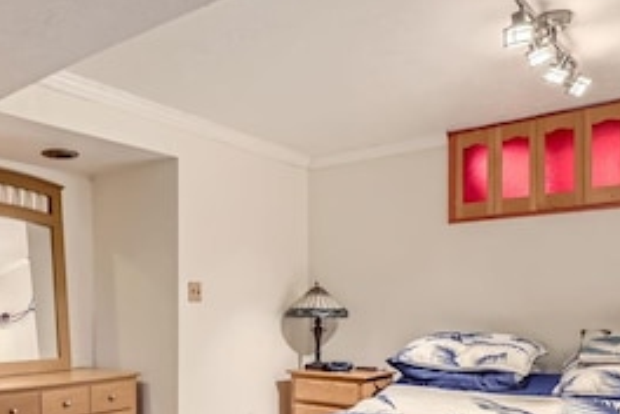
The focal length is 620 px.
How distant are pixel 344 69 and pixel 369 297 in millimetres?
1875

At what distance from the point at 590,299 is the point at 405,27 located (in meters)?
2.10

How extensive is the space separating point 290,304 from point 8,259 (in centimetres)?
209

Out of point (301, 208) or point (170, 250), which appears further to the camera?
point (301, 208)

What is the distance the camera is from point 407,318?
14.7ft

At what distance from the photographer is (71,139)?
3.16 metres

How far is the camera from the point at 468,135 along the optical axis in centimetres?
445

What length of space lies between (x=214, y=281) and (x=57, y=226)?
1045 millimetres

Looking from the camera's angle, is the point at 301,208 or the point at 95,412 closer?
the point at 95,412

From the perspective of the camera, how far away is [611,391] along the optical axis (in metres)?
3.34

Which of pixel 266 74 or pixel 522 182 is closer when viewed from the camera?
pixel 266 74

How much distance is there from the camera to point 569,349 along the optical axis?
4.04 meters

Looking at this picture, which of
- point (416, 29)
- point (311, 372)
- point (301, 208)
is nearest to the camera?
point (416, 29)

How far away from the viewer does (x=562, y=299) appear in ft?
13.5

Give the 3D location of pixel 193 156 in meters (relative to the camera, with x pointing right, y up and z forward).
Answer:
(-0.72, 0.30, 3.80)

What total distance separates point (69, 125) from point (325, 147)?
2.09m

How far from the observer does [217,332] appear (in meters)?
3.82

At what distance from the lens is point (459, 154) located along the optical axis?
14.7 feet

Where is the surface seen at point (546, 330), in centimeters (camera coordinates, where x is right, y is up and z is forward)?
(133, -77, 412)

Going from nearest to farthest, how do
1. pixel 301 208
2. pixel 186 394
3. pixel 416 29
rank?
pixel 416 29, pixel 186 394, pixel 301 208

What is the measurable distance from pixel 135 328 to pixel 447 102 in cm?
219

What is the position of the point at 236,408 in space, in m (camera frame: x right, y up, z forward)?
(-0.48, -1.31, 3.92)

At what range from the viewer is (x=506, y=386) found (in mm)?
3640
